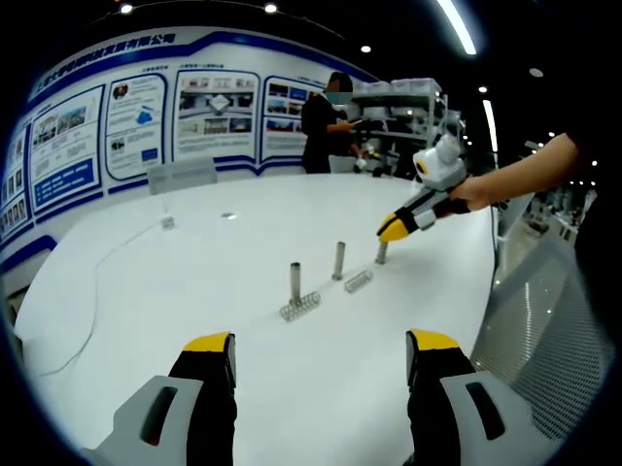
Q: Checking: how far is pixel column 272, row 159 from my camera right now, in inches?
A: 91.6
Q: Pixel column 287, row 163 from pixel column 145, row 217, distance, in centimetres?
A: 218.2
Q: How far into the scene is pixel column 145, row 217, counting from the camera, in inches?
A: 19.3
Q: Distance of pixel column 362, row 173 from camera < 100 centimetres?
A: No.
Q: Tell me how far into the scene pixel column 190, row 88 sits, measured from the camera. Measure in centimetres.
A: 135.1
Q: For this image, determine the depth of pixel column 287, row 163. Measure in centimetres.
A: 247.9
